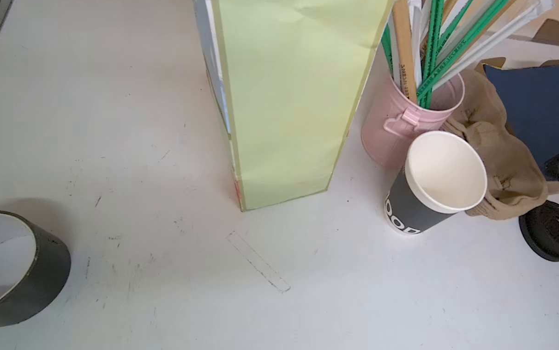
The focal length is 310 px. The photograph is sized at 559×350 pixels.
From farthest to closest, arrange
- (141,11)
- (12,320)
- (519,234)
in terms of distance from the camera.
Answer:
(141,11), (519,234), (12,320)

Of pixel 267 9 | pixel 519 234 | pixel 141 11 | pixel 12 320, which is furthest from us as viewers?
pixel 141 11

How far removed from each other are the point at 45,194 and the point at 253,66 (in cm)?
30.0

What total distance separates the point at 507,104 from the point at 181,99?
18.56 inches

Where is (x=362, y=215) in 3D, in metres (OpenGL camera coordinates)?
(0.108, -0.049, -0.384)

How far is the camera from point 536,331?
319mm

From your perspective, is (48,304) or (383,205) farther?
(383,205)

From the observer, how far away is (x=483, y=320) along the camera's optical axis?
0.325 meters

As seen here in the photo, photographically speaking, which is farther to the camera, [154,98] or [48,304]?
[154,98]

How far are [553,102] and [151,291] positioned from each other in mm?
621

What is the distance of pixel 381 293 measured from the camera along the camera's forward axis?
33.8cm

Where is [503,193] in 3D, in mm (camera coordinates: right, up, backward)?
(308, -22, -376)

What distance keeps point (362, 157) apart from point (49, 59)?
417mm

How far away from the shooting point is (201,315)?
0.326 meters

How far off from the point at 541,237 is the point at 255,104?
0.414m

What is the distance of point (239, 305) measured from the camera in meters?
0.330

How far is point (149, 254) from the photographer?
354 mm

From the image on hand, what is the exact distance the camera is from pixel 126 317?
324mm

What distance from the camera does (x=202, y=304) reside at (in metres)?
0.330

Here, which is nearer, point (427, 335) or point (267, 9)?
point (267, 9)

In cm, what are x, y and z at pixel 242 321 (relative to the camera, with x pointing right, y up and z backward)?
(-3.6, -14.3, -32.3)

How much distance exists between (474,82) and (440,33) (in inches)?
5.56

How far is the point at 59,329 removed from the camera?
31.9 centimetres
